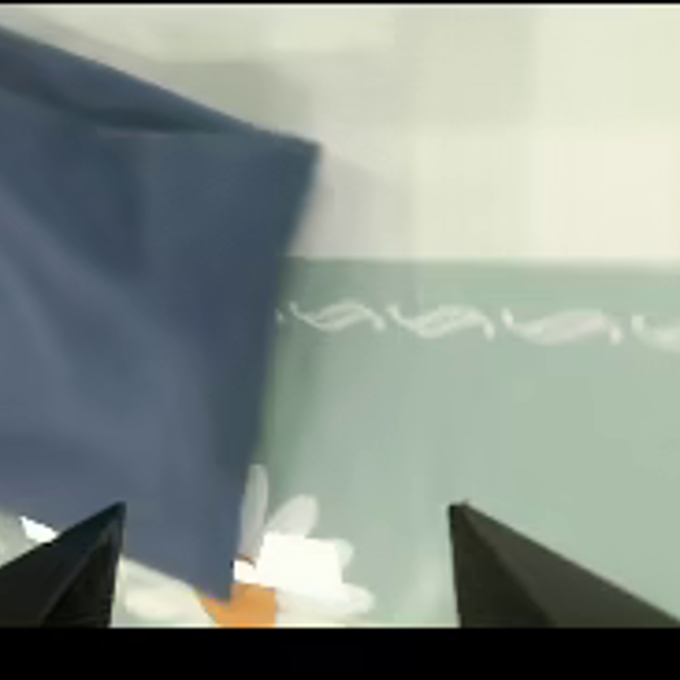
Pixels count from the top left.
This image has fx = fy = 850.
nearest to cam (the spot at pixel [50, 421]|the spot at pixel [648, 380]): The spot at pixel [648, 380]
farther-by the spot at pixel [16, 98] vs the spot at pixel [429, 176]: 0.04 m
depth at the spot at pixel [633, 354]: 0.24 m
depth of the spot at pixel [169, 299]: 0.30 m
